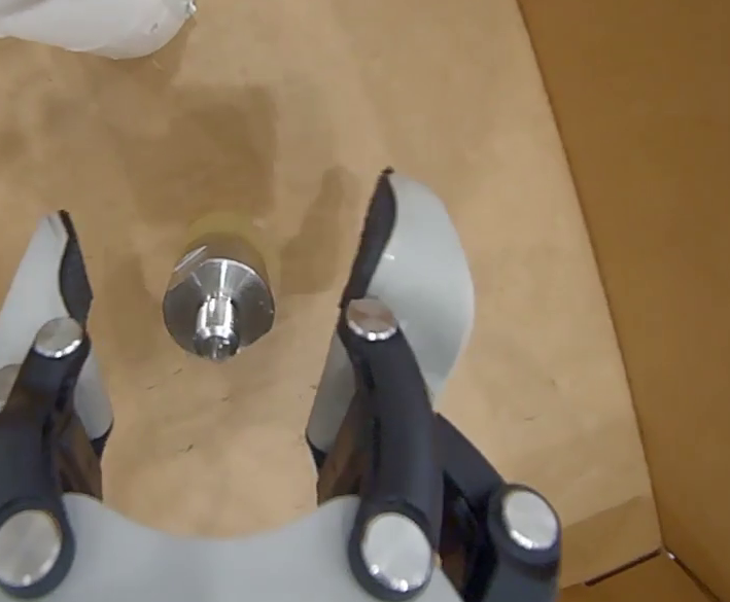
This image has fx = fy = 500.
Operator: how about the spot at <331, 312>, is it farther than 6.8 cm from the camera
Robot: yes
Operator: From where the camera stands, is the spot at <479, 435> or the spot at <576, 562> closer?
Robot: the spot at <479, 435>
Operator: Please give distance of the spot at <576, 562> from the spot at <383, 452>.
Robot: around 19.2 cm
Operator: What's the camera depth reading for the spot at <383, 452>?
Robot: around 7.6 cm
Operator: What distance is there between the spot at <668, 239> and the spot at <475, 204>?
Robot: around 4.9 cm
